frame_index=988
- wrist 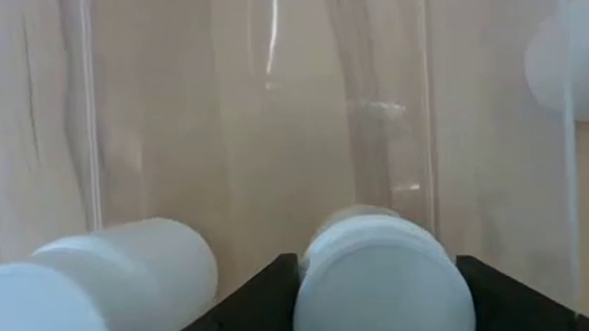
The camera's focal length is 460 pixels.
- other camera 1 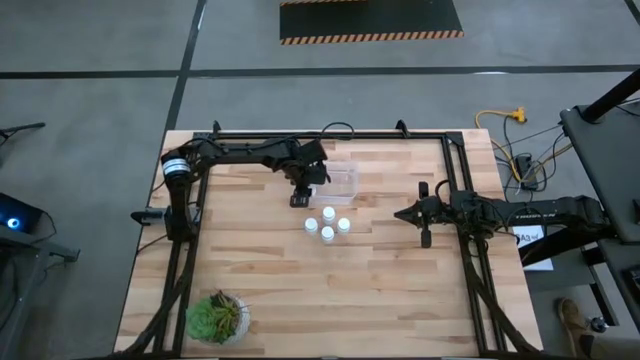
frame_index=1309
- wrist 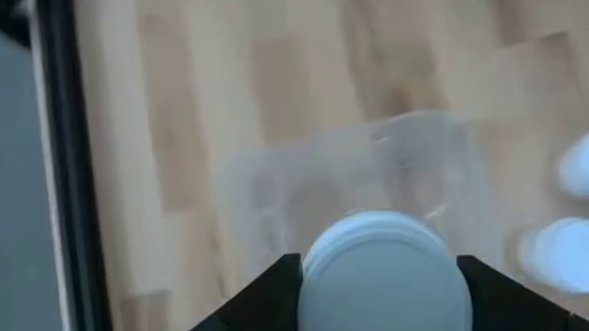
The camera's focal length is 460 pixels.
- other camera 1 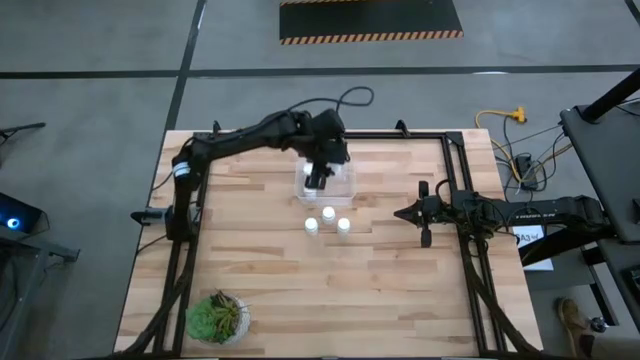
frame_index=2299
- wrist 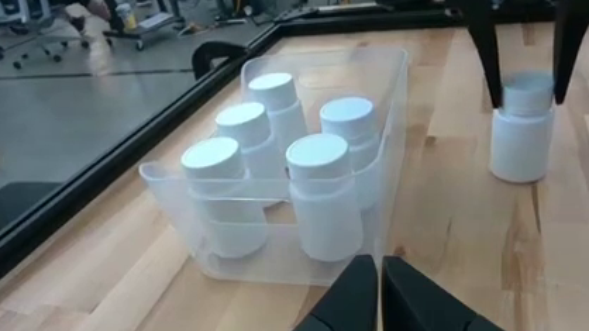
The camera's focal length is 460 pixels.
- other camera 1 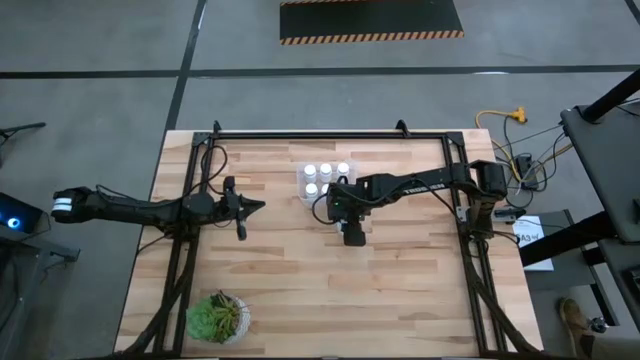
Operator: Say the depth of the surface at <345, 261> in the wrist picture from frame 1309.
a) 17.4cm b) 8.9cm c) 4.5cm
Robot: b
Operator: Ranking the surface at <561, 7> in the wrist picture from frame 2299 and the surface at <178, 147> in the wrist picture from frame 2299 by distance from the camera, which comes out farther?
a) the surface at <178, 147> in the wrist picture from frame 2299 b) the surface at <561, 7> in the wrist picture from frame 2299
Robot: a
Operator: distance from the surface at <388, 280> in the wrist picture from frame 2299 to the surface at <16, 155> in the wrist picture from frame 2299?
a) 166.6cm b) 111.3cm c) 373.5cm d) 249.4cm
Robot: d
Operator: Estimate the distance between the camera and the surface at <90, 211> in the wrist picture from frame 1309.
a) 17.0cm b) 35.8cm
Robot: b
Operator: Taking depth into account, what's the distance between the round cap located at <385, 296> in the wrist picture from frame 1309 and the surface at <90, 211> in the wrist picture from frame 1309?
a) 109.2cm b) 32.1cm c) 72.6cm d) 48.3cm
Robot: b
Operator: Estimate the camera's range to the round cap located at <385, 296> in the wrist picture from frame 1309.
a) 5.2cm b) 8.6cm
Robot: b
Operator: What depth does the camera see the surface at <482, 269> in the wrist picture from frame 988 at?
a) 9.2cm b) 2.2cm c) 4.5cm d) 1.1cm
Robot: a
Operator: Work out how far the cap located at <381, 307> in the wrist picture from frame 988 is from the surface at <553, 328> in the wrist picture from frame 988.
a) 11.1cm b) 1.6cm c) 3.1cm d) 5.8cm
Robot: c
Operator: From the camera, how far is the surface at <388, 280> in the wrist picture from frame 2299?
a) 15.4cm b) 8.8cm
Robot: b
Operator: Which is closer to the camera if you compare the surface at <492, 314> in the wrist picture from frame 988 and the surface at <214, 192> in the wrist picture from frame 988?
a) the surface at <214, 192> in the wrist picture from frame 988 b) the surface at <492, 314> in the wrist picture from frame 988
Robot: b
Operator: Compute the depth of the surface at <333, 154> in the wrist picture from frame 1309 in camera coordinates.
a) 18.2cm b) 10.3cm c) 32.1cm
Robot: c
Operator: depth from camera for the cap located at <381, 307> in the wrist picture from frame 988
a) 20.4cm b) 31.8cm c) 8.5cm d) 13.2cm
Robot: c
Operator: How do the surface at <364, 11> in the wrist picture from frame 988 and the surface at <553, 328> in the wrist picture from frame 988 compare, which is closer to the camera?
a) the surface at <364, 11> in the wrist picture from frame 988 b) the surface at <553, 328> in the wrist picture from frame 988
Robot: b
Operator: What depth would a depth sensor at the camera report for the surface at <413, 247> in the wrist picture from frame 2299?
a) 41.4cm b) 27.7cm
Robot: b
